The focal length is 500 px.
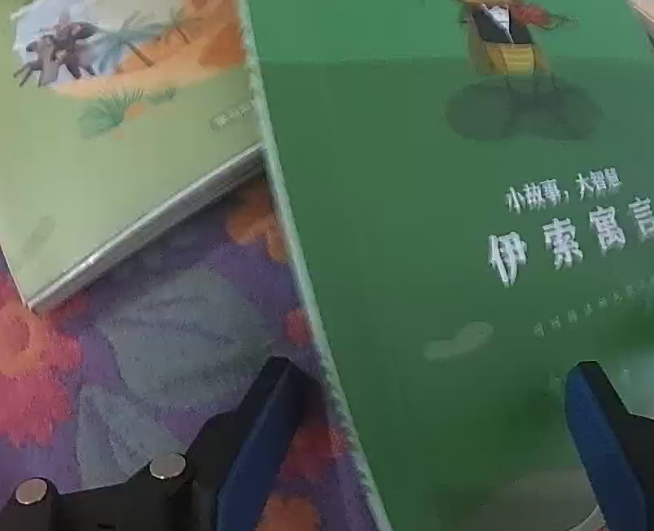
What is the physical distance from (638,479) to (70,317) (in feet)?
0.44

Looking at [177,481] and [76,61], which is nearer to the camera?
[177,481]

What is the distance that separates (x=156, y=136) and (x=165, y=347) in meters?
0.06

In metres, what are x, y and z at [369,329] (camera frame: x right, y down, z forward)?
(0.009, 0.014, 0.111)

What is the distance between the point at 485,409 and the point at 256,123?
96 millimetres

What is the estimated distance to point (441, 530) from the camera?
10.6 cm

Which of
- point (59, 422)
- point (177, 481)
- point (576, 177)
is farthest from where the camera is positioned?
point (576, 177)

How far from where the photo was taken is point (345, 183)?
119 millimetres

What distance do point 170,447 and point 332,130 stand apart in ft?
0.29

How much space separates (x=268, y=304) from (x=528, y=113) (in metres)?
0.09

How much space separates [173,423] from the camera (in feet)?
0.39

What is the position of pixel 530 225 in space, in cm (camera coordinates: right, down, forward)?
(5.5, -1.1, 12.7)

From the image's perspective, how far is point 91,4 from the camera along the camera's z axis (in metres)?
0.15

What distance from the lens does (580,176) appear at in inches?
5.32

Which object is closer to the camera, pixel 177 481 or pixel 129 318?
pixel 177 481

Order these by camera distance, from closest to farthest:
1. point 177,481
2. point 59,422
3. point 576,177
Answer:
1. point 177,481
2. point 59,422
3. point 576,177

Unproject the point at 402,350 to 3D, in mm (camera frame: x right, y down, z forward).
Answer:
(17, 19, 112)

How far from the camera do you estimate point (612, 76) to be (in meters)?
0.15

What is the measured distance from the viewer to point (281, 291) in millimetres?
135

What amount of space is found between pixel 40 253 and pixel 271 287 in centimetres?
6.6

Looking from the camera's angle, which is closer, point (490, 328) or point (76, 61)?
point (490, 328)

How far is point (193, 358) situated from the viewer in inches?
4.94

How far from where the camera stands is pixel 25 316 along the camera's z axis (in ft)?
0.40
